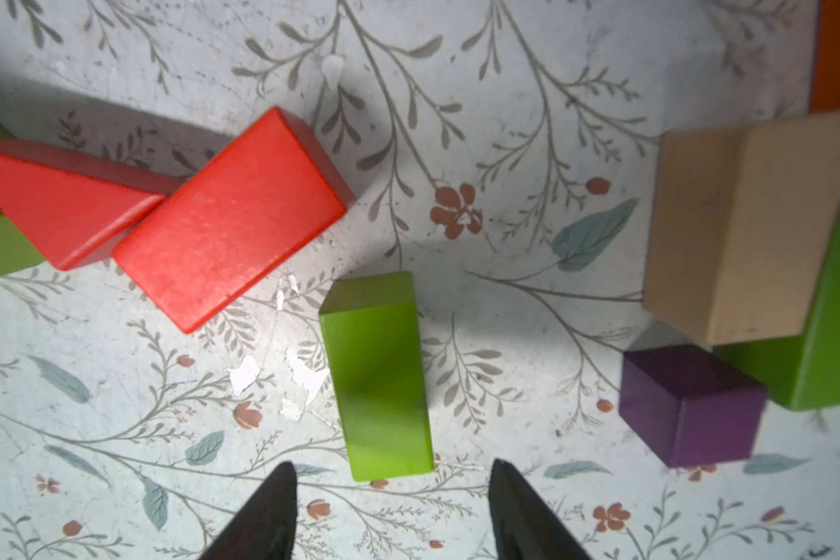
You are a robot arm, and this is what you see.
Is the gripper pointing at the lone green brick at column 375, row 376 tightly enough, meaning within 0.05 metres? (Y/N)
Y
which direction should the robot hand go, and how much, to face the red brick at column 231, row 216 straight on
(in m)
0.04 to the left; 0.06 up
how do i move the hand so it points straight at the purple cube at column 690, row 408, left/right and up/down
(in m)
0.10 to the right; 0.01 up
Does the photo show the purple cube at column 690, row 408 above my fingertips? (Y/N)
Y
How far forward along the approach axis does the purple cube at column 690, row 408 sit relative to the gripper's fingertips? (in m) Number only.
0.02
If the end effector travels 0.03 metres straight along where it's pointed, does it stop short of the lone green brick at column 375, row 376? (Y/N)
N
